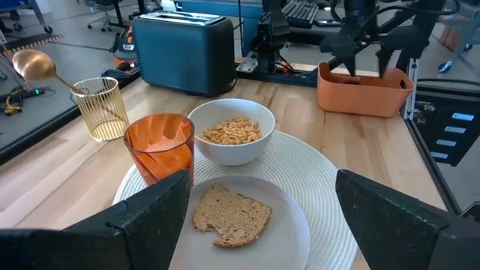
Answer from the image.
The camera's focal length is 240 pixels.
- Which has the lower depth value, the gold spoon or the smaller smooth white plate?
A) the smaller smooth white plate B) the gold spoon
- A)
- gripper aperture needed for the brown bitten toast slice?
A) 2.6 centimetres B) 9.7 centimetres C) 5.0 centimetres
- B)
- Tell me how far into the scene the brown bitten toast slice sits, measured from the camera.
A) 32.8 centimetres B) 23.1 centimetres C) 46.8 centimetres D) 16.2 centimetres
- A)
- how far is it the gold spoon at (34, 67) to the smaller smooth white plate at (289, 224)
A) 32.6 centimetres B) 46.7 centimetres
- B)
